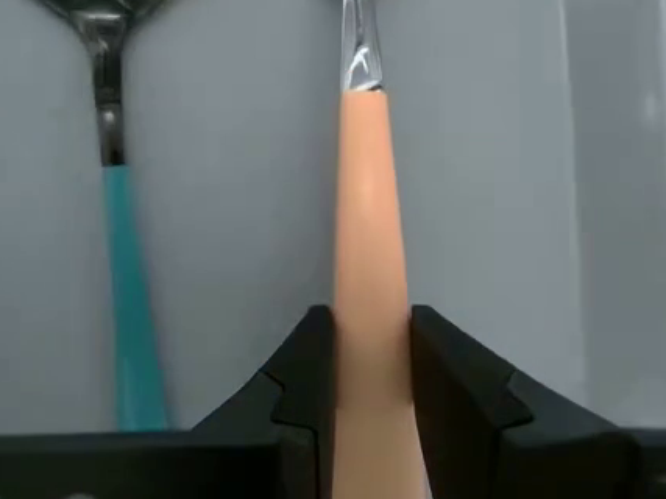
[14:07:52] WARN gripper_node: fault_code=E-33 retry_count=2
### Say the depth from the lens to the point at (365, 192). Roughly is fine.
0.09 m.

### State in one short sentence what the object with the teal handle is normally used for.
It is normally used for eating or serving food.

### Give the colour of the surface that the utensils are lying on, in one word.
Gray

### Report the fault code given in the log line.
Fault code E-33

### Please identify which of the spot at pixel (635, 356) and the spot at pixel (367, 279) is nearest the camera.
The spot at pixel (367, 279).

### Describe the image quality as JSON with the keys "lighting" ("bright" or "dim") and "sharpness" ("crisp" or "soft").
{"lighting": "dim", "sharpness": "soft"}

